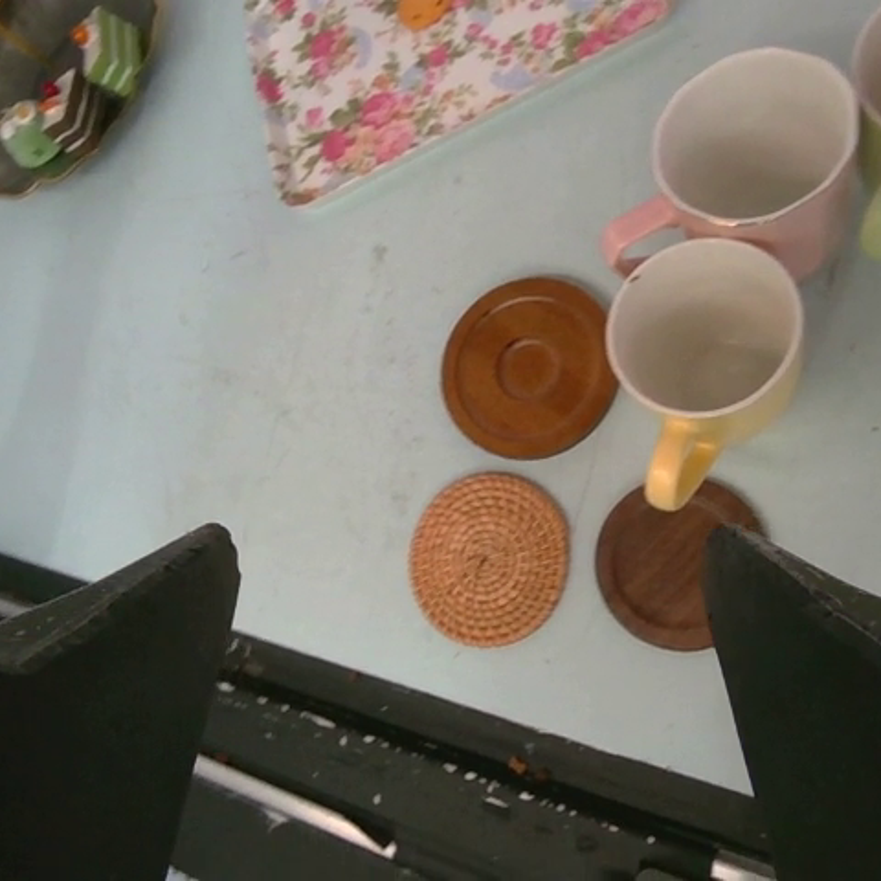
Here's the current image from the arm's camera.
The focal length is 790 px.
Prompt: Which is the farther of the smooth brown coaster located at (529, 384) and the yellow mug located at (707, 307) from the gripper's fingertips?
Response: The smooth brown coaster.

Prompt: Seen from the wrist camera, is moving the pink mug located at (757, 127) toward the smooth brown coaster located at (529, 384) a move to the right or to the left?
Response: Left.

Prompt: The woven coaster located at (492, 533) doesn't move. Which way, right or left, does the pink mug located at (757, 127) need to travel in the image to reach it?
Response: Left.

